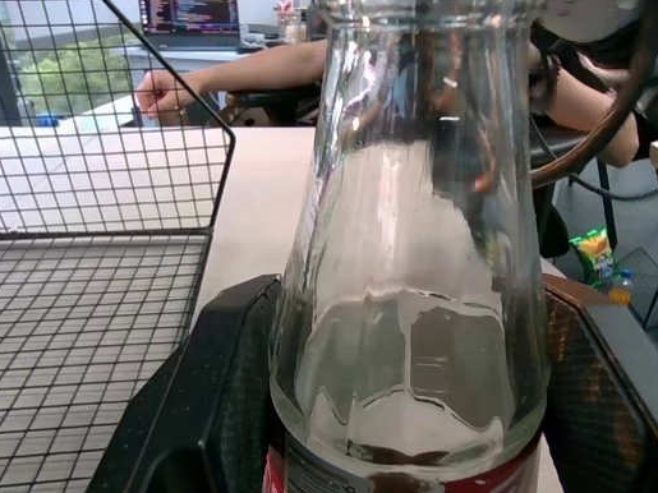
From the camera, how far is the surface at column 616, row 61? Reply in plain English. The depth is 23.9 cm.
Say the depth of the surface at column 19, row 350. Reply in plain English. I'd estimate 25.5 cm.
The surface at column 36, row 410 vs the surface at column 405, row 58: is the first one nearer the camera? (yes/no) No
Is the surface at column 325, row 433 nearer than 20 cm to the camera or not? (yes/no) Yes
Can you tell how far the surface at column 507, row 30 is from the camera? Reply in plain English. It's roughly 6.8 cm from the lens.
